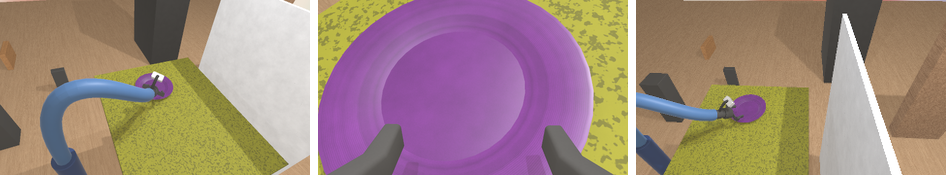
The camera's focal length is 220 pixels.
Input: Which is the far one, the spot at column 582, row 60 or the spot at column 481, row 38?
Output: The spot at column 481, row 38.
Input: What's the distance to the spot at column 555, row 95 from the camera position? Roughly is fine.
Output: 0.17 metres.
Input: What's the depth to the spot at column 513, row 54? Roughly is fine.
Output: 0.20 metres.
Input: Estimate the distance that separates the plate located at column 458, row 89 and the spot at column 481, row 38. Roughly is fine.
Output: 0.06 metres.
